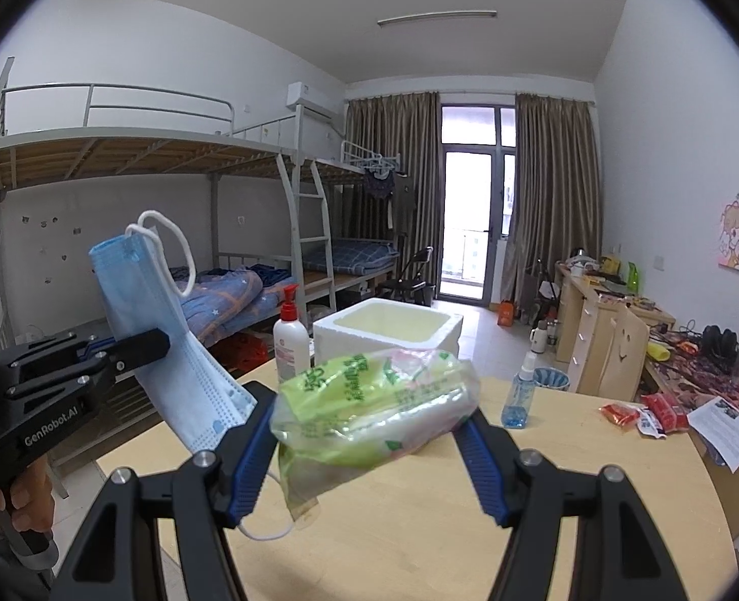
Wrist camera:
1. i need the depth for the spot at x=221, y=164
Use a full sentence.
In this image, the depth of the spot at x=221, y=164 is roughly 195.1 centimeters.
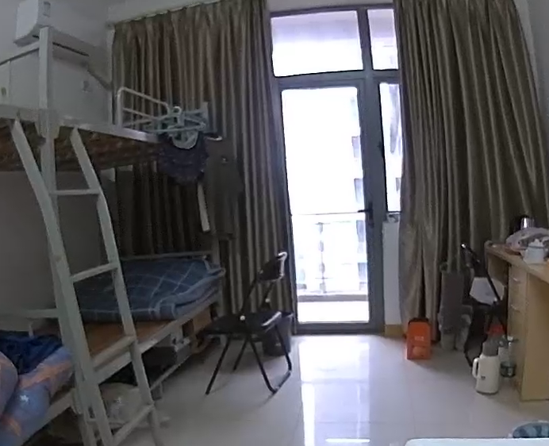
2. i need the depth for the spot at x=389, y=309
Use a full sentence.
In this image, the depth of the spot at x=389, y=309 is roughly 357.3 centimeters.
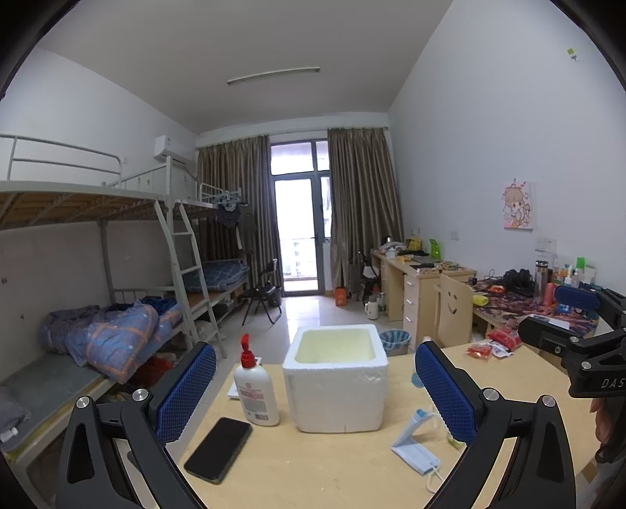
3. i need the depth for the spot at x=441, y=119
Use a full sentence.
In this image, the depth of the spot at x=441, y=119 is roughly 175.1 centimeters.
